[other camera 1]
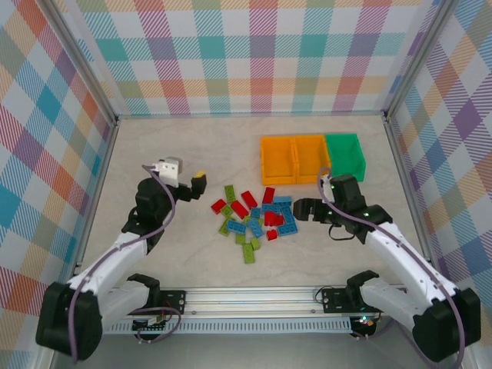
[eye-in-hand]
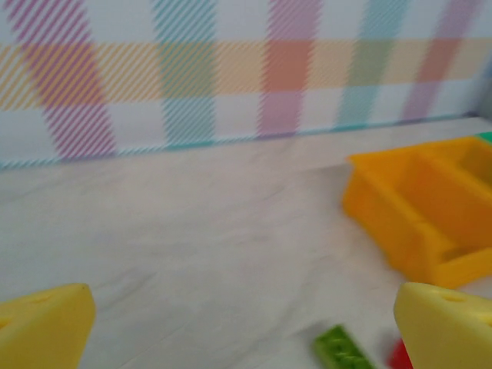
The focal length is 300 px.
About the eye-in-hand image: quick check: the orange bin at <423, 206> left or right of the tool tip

right

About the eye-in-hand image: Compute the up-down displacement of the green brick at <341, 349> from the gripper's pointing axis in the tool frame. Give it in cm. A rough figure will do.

down: 17 cm

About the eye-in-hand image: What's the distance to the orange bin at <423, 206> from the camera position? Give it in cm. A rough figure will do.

42 cm

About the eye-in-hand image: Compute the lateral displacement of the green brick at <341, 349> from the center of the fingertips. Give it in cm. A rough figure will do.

right: 9 cm

